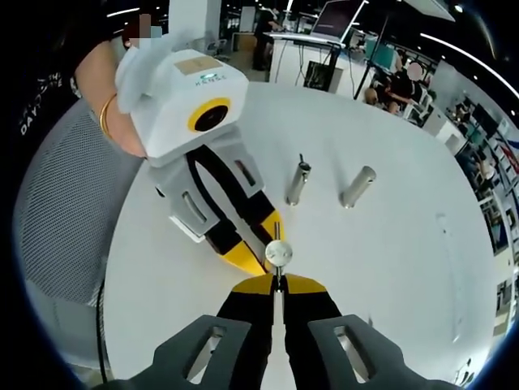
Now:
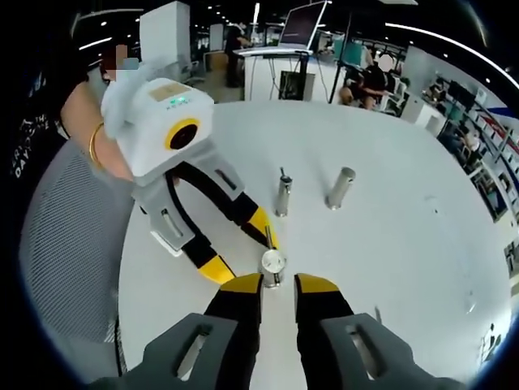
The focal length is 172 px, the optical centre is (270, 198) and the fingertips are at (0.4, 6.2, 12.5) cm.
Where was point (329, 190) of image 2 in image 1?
[346, 187]
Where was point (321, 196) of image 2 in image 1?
[336, 191]
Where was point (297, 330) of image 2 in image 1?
[285, 331]
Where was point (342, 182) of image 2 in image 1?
[361, 181]
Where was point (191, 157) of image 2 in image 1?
[212, 141]
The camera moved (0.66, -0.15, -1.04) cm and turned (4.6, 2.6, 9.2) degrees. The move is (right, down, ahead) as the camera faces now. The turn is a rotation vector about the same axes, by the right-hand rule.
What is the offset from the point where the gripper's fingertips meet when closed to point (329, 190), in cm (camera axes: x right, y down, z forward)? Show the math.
Match in image 1: (346, 187)
Lens distortion: small
Corrected for the turn = (346, 187) rotated by (-4.6, -2.6, -9.2) degrees = (335, 190)
Shift in x = 335 - 329 = 6 px, too small to triangulate
Depth ≈ 25.9 cm
Right of the camera ≈ 9.3 cm
Down from the camera ≈ -1.2 cm
From the fingertips = (right, down, depth) - fingertips = (9.3, -1.2, 25.9) - (0.4, 6.2, 12.5) = (8.9, -7.4, 13.4) cm
Between the fingers? no
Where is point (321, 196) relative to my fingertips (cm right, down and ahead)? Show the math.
Match in image 1: (336, 191)
Lens distortion: small
Corrected for the turn = (336, 191) rotated by (-4.6, -2.6, -9.2) degrees = (326, 195)
Shift in x = 326 - 321 = 5 px, too small to triangulate
Depth ≈ 25.1 cm
Right of the camera ≈ 7.7 cm
Down from the camera ≈ -0.3 cm
From the fingertips = (right, down, depth) - fingertips = (7.7, -0.3, 25.1) - (0.4, 6.2, 12.5) = (7.3, -6.5, 12.6) cm
Between the fingers? no
